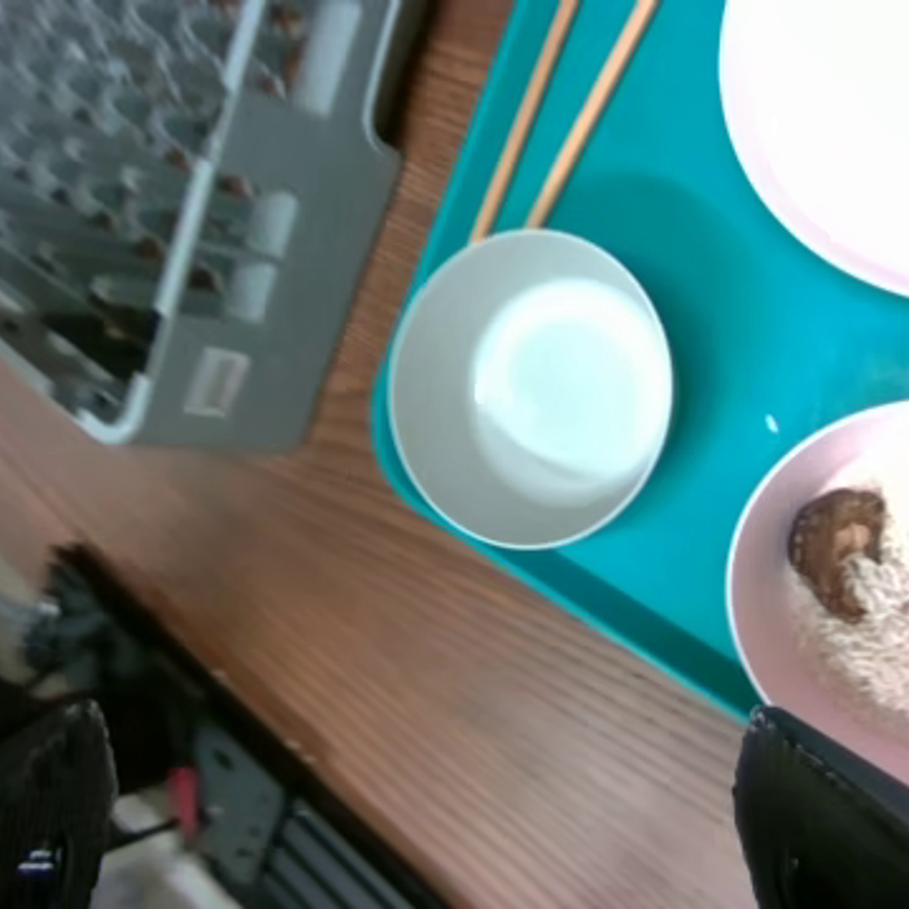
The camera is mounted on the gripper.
Side to side, the width of the bowl at (531, 374) is about 11.3 cm.
From the lens, the bowl at (531, 374) is about 35.2 cm away.
